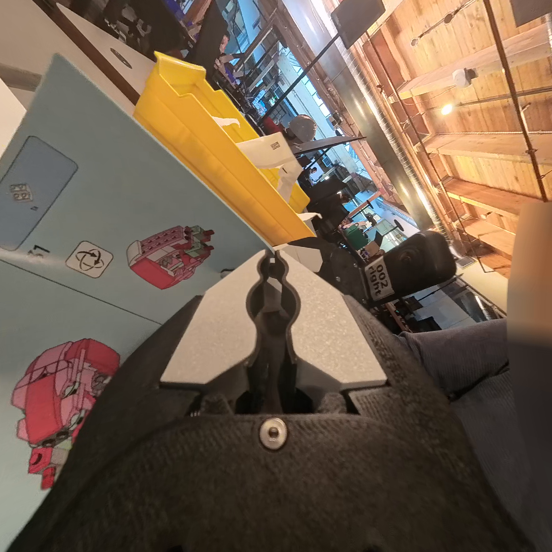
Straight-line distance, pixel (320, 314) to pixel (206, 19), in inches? 82.2
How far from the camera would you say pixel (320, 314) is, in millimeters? 87
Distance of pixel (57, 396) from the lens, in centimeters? 9.8
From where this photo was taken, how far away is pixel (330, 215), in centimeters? 459.2
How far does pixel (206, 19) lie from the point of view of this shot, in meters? 1.398
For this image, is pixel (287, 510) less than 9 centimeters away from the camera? Yes
